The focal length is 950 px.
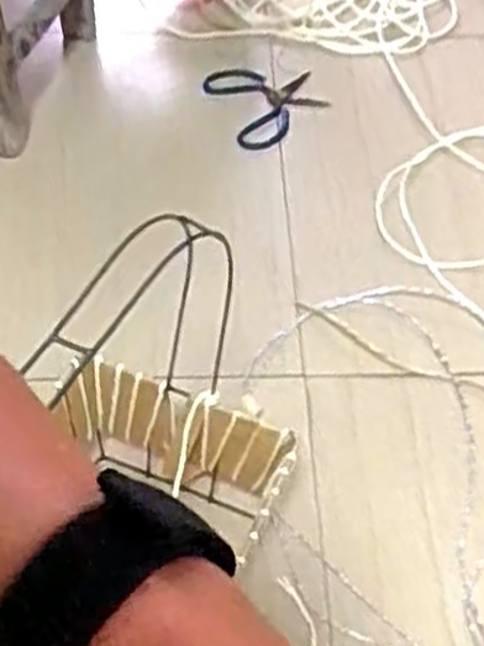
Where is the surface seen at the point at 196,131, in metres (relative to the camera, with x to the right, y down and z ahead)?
(-0.059, -0.250, 1.276)

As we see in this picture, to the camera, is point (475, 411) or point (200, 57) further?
point (200, 57)

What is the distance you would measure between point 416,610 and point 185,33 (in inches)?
35.63

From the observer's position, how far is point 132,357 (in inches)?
32.52

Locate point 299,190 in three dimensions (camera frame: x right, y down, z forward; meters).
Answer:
(0.072, -0.165, 1.211)

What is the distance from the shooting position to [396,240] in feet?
3.865

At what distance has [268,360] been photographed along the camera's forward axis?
104.8cm

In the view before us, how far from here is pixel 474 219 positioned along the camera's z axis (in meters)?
1.195

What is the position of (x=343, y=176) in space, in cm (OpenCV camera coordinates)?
(13.1, -18.7, 123.4)

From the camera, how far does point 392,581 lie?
0.905m

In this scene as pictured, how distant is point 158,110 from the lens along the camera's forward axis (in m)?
1.306

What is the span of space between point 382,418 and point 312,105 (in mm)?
507

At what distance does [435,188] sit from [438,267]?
12.3 centimetres

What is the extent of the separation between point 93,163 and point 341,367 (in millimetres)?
428

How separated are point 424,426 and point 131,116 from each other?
58.2 centimetres

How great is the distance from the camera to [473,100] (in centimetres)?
137.2

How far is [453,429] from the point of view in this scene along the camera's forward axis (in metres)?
1.021

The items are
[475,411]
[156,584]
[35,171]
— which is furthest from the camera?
[35,171]

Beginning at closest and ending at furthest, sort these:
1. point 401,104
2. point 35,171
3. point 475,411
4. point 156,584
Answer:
point 156,584 → point 475,411 → point 35,171 → point 401,104

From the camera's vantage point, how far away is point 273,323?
1078 mm

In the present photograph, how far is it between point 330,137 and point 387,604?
25.60 inches

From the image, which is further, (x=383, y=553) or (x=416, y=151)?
(x=416, y=151)

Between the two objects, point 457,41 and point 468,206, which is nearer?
point 468,206
